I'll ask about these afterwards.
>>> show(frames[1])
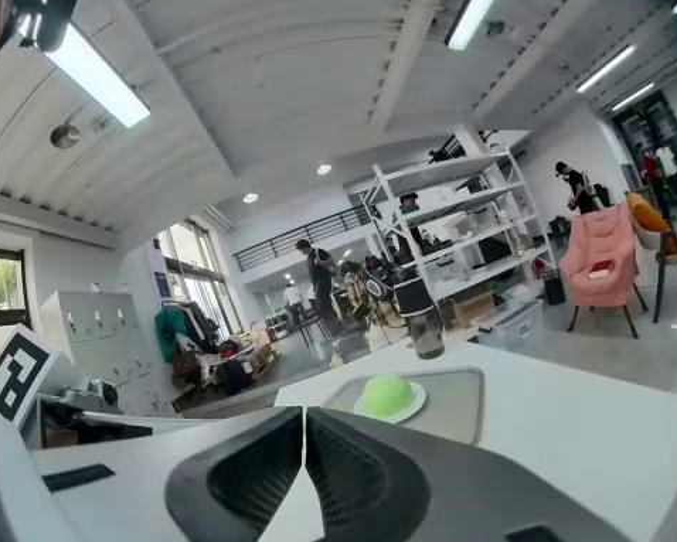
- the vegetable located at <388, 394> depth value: 1.2 feet
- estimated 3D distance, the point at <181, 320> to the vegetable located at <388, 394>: 10.5 feet
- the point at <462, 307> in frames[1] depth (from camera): 6.5 feet
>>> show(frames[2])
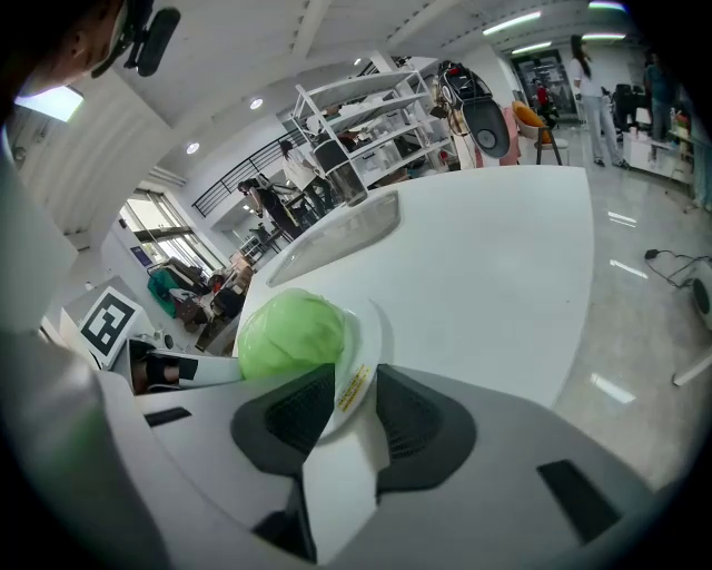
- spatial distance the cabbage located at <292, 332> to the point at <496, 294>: 0.5 feet
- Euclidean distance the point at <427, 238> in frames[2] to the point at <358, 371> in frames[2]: 0.6 feet
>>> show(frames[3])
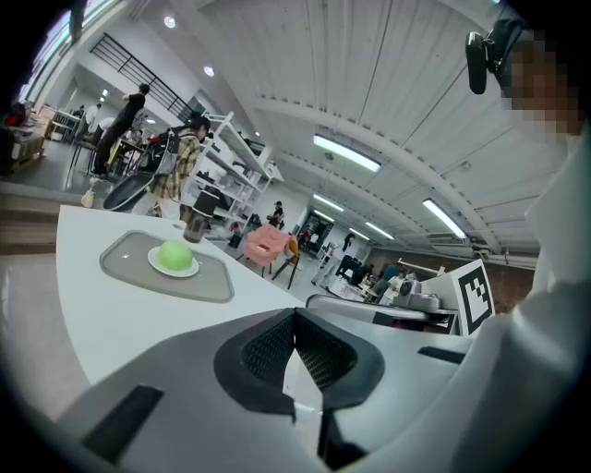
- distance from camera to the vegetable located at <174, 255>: 1.0 feet
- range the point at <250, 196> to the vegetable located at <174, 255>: 11.3 feet
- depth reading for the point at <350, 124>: 5.5 feet
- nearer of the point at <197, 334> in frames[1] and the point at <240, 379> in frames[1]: the point at <240, 379> in frames[1]
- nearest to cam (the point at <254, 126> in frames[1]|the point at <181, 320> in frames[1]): the point at <254, 126> in frames[1]
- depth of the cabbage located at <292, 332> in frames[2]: 0.4 feet
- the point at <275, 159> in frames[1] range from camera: 8.0 feet
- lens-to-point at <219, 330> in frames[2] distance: 6.9 feet
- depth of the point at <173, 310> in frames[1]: 8.2 feet
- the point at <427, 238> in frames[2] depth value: 0.6 feet
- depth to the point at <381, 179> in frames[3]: 8.6 feet
